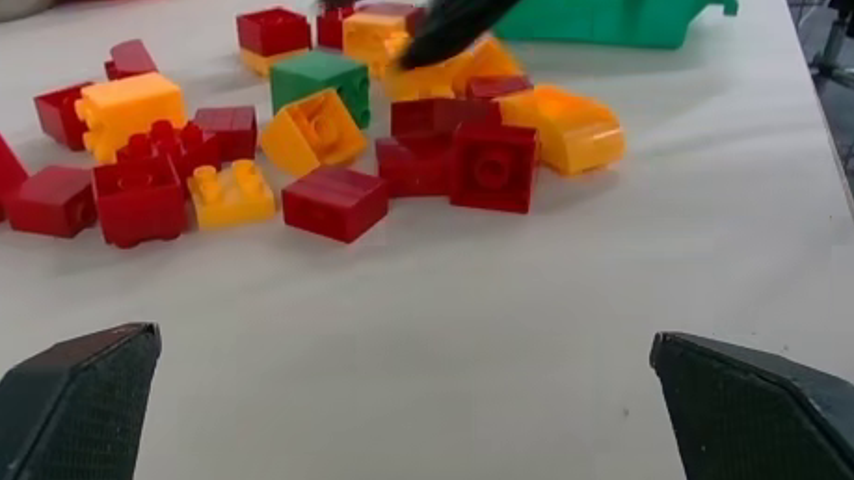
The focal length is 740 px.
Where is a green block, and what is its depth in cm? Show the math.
Pixel: (307, 73)
Edges: (270, 76), (369, 93)
Span in the image = sqrt((369 - 270)^2 + (93 - 76)^2) = 100 px
Actual span: about 5.0 cm
Depth = focal length * actual span / span in the image = 740 * 5.0 / 100 = 37.0 cm
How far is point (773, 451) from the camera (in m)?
0.075
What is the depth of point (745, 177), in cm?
32.0
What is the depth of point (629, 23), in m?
0.475
